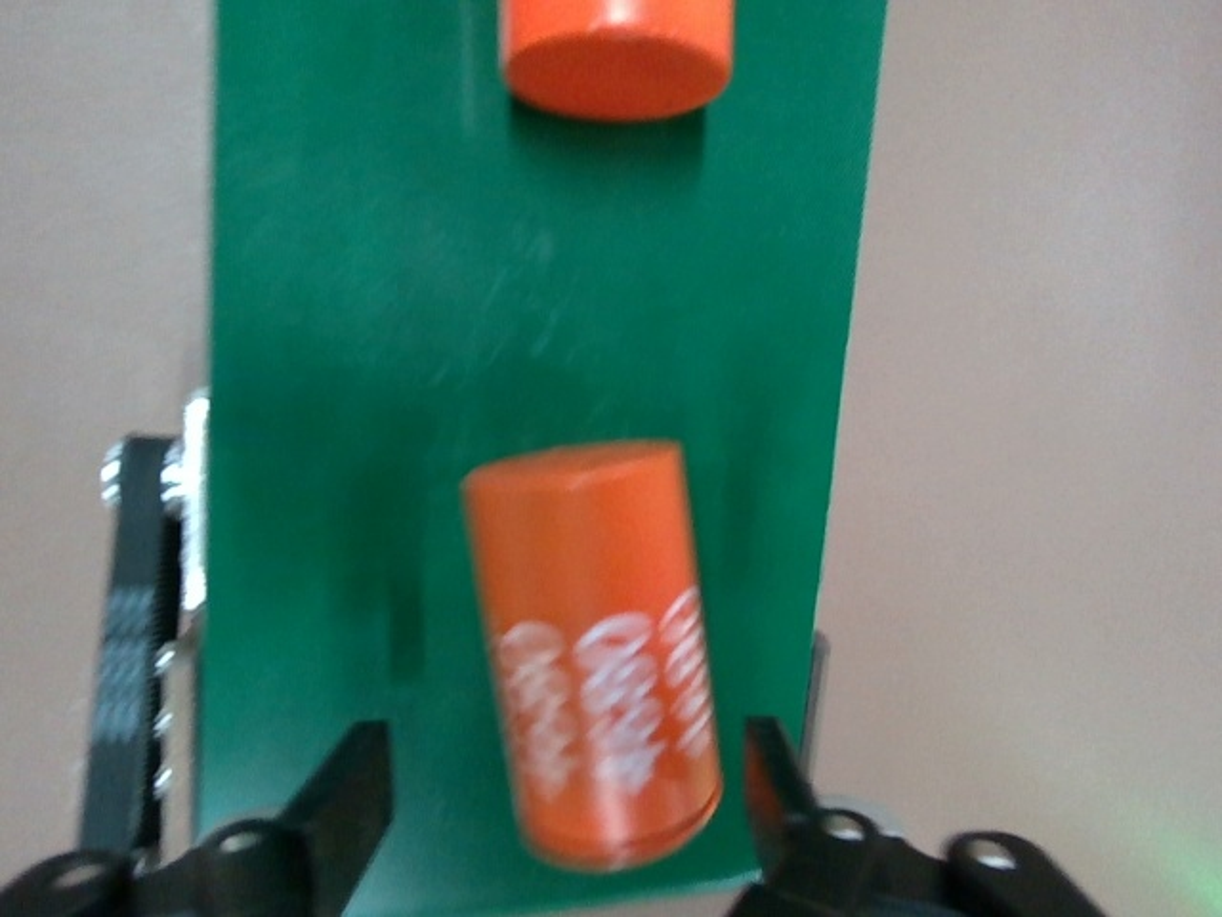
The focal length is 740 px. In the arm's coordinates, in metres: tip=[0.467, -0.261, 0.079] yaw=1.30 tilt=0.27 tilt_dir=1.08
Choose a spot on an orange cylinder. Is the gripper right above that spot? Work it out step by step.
Orange cylinder: at (579, 530)
Spot straight below the gripper: (570, 746)
Offset right in the image ≈ -0.002 m
Offset up in the image ≈ 0.055 m
Image right, in the arm's axes = (cos(yaw), sin(yaw)) = (cos(1.30), sin(1.30)) = (0.267, 0.964)
Image up, in the arm's axes = (-sin(yaw), cos(yaw)) = (-0.964, 0.267)
Move = offset right · image right + offset up · image up = -0.002 · (0.267, 0.964) + 0.055 · (-0.964, 0.267) = (-0.054, 0.013) m
New position = tip + move = (0.467, -0.261) + (-0.054, 0.013) = (0.413, -0.248) m
Distance to move = √((-0.054)² + 0.013²) = 0.056 m
Lined up (within 0.02 m)? 0.056 ≥ 0.02, so no
